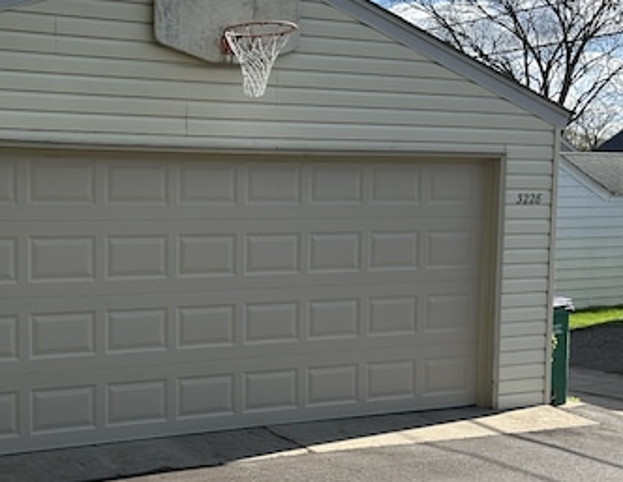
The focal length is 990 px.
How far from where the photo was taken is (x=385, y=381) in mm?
8532

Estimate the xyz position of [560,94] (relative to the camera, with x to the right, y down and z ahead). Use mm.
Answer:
(9596, -5642, 40685)

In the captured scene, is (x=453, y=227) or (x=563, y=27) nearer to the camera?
(x=453, y=227)

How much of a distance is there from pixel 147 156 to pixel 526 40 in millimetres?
33615

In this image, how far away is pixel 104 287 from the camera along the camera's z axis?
7.11m

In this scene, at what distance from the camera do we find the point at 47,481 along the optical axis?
624cm

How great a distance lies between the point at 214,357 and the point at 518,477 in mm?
2406

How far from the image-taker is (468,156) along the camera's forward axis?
8.69 m

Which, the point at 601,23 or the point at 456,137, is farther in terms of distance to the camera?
the point at 601,23

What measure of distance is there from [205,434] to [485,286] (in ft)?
9.47

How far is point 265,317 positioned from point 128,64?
224cm

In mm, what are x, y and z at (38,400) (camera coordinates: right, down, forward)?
(-1942, 1132, 6878)

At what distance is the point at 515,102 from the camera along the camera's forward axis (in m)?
8.89

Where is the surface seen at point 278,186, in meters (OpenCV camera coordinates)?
(-0.26, -0.43, 7.91)

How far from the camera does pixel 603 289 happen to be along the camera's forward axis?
1957 centimetres

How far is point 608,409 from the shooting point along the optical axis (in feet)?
32.9

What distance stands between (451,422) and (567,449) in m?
1.04

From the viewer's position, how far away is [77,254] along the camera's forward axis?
6.99m

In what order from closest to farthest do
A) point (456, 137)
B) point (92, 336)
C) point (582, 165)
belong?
point (92, 336), point (456, 137), point (582, 165)

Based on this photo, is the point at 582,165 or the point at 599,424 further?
the point at 582,165

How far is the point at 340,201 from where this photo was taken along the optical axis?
27.0ft

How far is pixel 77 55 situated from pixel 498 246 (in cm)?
400

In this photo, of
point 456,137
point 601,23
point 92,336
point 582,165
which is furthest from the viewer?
point 601,23
